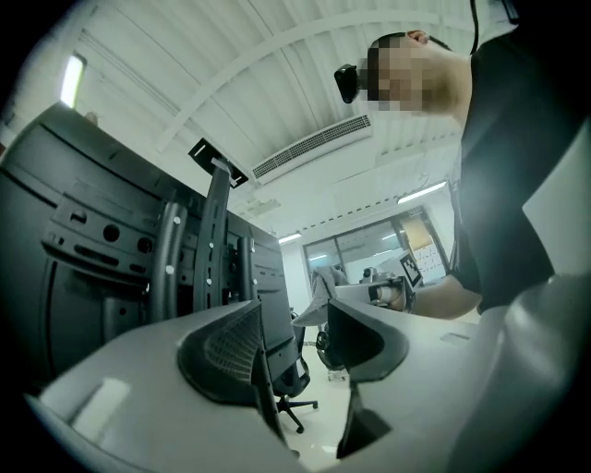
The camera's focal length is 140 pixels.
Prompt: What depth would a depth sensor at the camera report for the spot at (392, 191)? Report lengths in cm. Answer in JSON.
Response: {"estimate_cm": 273}

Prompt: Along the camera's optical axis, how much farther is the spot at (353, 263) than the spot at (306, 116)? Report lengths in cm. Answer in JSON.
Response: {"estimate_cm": 224}

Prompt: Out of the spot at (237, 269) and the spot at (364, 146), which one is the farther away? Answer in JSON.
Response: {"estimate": "spot at (364, 146)"}

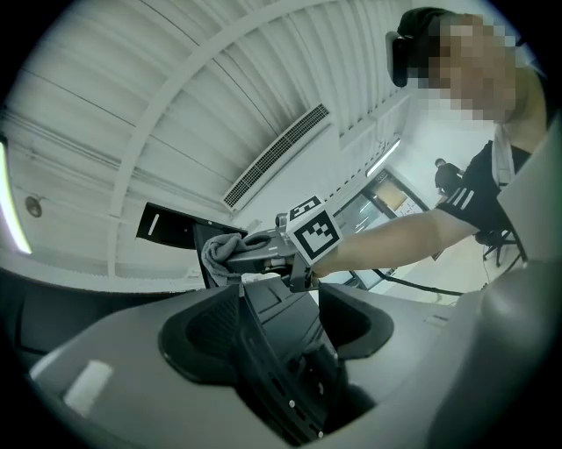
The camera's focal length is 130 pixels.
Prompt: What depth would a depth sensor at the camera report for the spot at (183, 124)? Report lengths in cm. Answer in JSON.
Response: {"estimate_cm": 77}

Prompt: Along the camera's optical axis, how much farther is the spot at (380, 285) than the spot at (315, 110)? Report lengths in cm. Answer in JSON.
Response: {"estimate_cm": 143}

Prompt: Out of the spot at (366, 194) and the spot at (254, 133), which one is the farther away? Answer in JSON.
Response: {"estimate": "spot at (366, 194)"}

